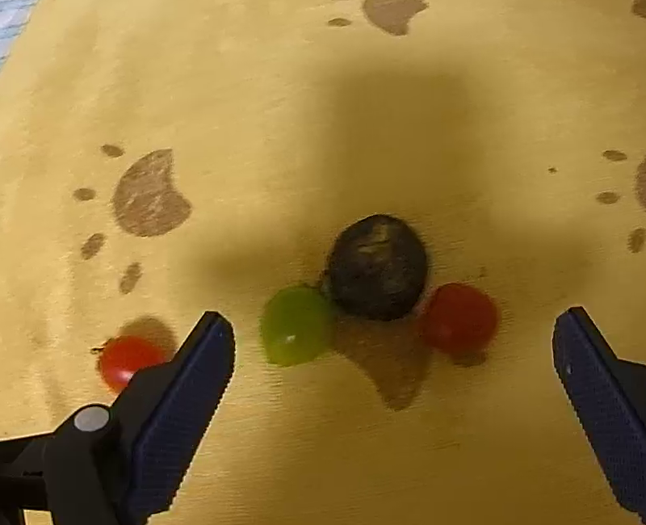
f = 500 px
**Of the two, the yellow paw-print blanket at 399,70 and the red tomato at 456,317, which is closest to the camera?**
It's the red tomato.

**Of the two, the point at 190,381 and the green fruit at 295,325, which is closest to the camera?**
It's the point at 190,381.

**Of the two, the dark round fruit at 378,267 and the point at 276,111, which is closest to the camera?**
It's the dark round fruit at 378,267.

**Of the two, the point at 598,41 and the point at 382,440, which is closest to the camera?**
It's the point at 382,440.

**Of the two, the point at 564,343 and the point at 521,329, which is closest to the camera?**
It's the point at 564,343.

